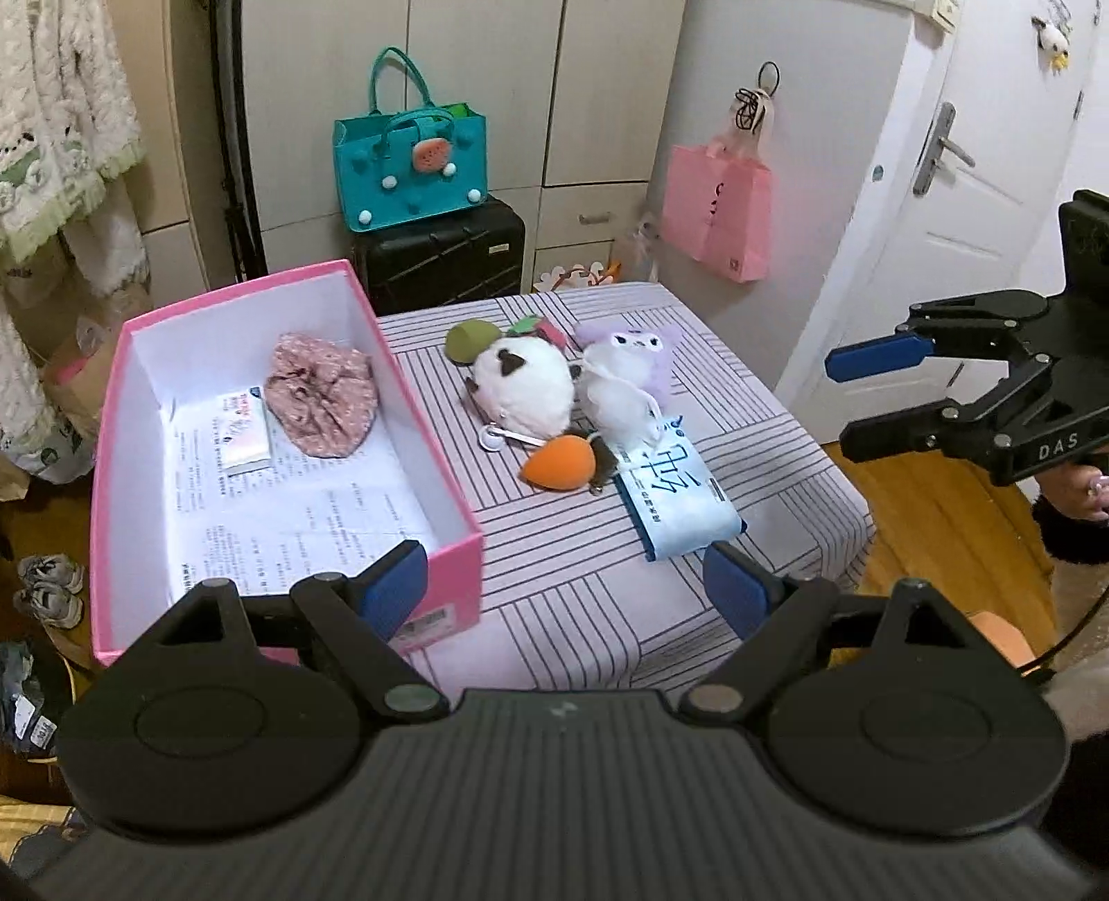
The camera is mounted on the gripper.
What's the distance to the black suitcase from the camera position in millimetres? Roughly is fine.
967 mm
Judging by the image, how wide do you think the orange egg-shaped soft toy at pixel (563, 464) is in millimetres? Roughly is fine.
50 mm
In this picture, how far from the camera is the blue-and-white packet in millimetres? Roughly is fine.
361 mm
